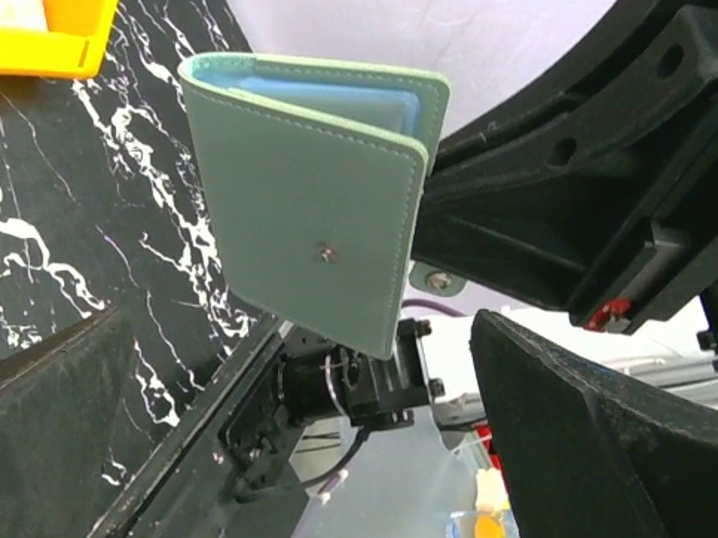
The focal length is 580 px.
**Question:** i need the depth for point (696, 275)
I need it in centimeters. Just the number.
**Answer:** 16.6

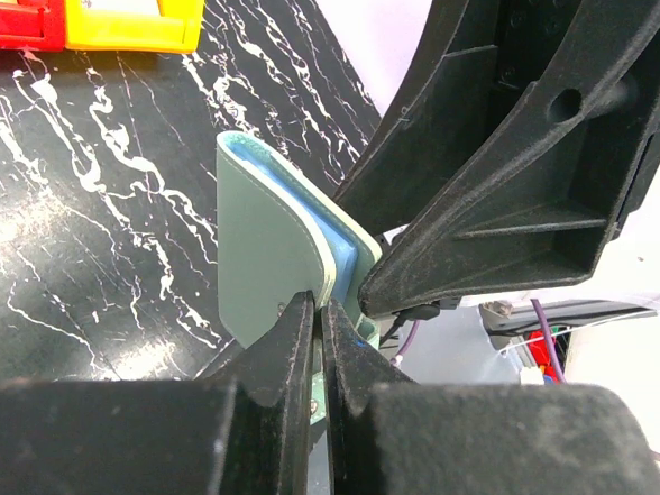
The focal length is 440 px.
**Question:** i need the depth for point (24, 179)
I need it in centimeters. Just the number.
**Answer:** 31.2

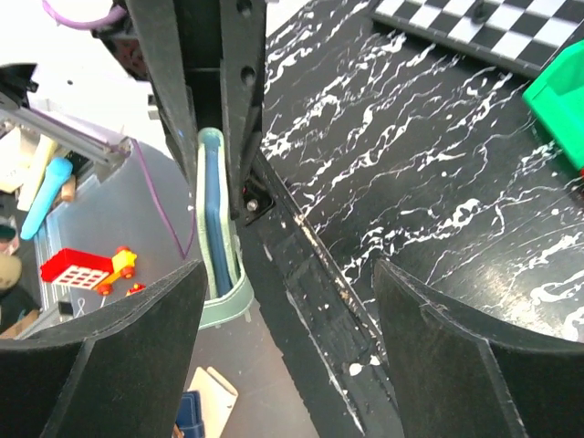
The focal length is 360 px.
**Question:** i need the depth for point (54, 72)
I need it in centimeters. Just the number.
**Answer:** 42.9

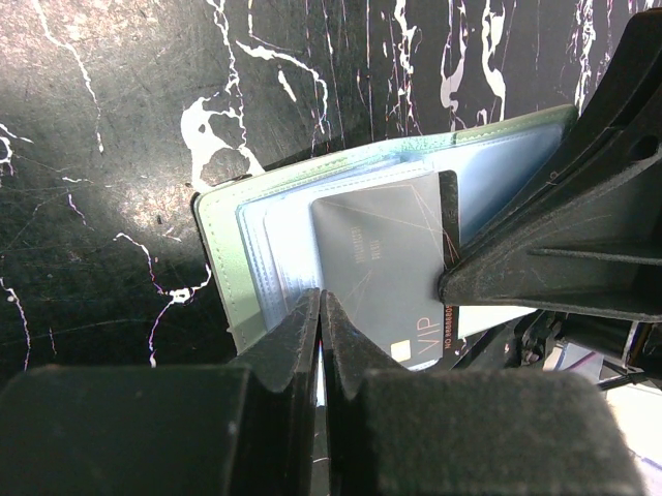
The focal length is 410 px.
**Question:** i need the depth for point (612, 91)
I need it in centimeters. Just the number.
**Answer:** 14.3

